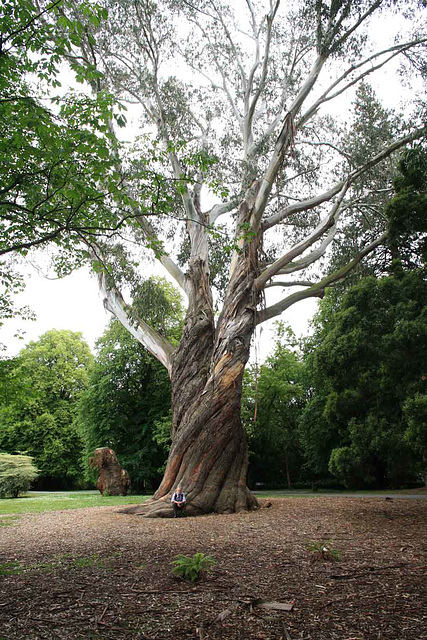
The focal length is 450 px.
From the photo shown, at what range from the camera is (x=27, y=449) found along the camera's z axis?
31.0 meters

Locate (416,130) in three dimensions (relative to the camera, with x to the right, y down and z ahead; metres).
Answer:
(5.08, -4.74, 11.31)

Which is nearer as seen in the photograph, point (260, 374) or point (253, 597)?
point (253, 597)

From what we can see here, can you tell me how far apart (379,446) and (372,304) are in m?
3.68

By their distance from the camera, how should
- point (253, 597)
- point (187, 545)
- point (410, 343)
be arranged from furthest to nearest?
point (410, 343), point (187, 545), point (253, 597)

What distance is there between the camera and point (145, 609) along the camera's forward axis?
347 cm

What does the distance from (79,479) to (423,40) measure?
106ft

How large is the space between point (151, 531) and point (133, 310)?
7271mm

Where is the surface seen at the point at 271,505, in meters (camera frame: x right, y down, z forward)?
(1.45, 4.64, 11.30)

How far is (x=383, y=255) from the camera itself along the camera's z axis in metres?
13.2

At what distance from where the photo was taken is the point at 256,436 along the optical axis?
25000 mm

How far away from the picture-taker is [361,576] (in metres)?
4.20

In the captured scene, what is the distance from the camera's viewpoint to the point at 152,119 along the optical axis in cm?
1505

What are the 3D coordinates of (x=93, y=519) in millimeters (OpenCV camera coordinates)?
(-2465, 4098, 9281)

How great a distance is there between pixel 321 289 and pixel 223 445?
565 centimetres

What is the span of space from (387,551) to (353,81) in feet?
40.3

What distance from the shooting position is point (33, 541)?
6805 mm

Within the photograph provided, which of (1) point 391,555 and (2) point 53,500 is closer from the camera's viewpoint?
(1) point 391,555

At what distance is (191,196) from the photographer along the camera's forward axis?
1384 centimetres

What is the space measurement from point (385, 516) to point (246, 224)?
6112 mm

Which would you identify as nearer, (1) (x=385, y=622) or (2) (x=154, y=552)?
(1) (x=385, y=622)

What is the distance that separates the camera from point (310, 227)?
53.3 ft

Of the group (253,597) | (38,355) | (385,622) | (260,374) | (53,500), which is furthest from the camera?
(38,355)
